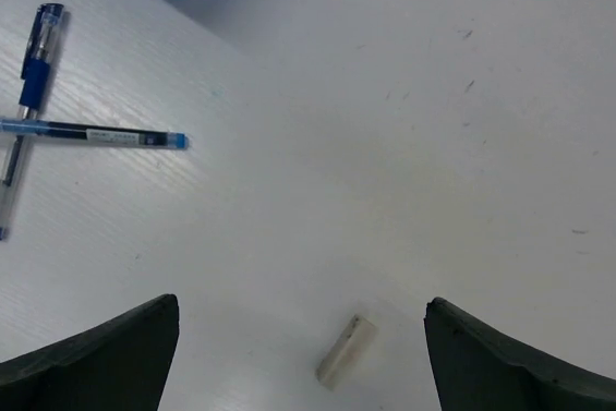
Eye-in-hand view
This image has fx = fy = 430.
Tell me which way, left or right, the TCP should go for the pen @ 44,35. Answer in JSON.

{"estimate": "left"}

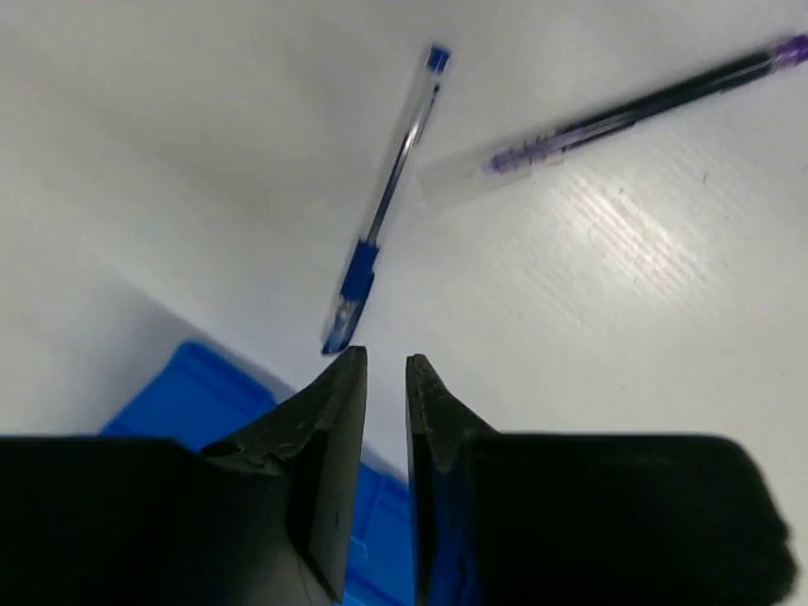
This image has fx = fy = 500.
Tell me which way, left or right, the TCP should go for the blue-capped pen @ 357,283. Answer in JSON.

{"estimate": "left"}

